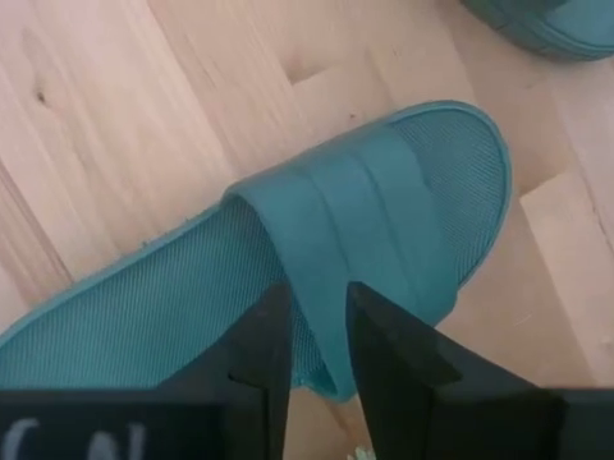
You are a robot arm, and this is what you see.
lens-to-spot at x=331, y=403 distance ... 224 millimeters
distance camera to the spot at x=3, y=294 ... 190 millimeters
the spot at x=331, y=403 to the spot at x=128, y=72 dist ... 198 millimeters
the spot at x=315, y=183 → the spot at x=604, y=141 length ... 199 millimeters
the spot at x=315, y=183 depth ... 162 millimeters
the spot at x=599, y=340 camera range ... 258 millimeters
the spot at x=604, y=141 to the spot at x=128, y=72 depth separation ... 57 millimeters
